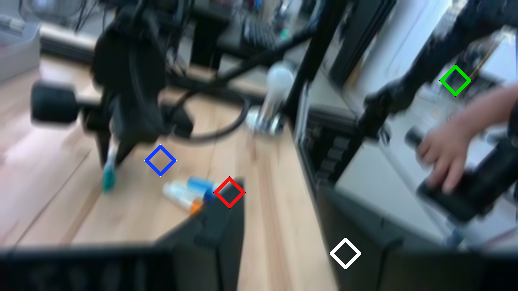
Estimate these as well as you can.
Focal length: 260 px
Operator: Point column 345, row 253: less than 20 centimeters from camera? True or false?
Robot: true
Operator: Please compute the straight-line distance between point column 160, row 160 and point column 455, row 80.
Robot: roughly 625.2 centimeters
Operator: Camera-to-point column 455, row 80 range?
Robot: 506.7 centimeters.
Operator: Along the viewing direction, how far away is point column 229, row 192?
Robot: Maybe 9.5 centimeters.
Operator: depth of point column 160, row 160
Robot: The depth is 42.0 centimeters.
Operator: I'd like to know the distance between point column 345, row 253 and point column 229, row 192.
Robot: About 4.4 centimeters.
